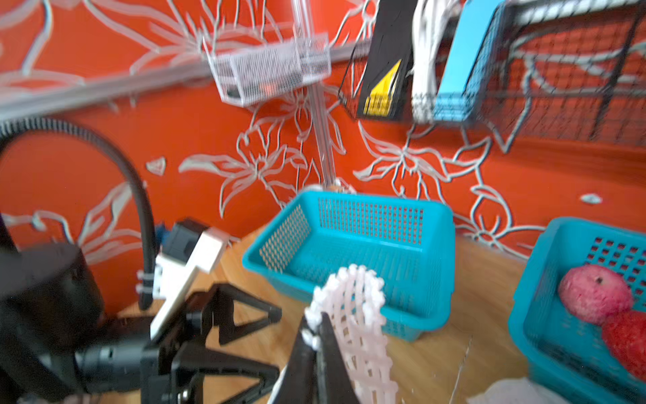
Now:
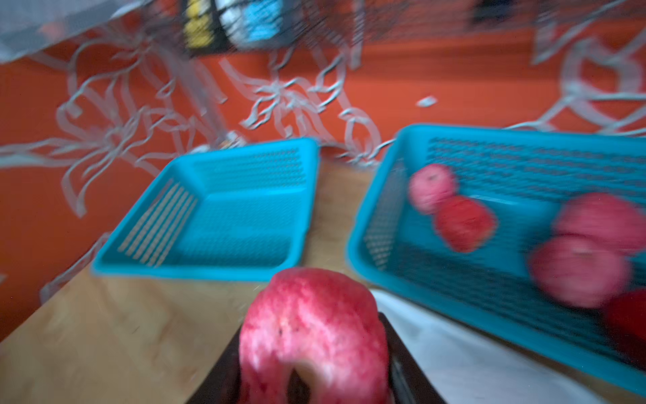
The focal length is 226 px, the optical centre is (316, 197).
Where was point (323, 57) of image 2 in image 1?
[465, 137]
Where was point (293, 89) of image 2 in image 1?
[422, 157]
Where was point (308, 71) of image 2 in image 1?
[445, 145]
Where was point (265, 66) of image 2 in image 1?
[404, 133]
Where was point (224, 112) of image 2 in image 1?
[337, 161]
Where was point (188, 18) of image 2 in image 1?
[370, 95]
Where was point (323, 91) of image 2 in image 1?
[458, 164]
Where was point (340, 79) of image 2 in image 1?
[480, 158]
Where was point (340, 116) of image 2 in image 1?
[471, 190]
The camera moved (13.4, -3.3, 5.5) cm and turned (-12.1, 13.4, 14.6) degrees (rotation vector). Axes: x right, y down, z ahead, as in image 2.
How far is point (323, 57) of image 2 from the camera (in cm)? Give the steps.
Same point in image 1: (465, 137)
Lens distortion: small, but non-square pixels can throw off triangulation
Estimated depth ~ 40.8 cm
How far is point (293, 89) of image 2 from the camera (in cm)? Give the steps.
Same point in image 1: (422, 157)
Lens distortion: small, but non-square pixels can throw off triangulation
Estimated depth ~ 49.4 cm
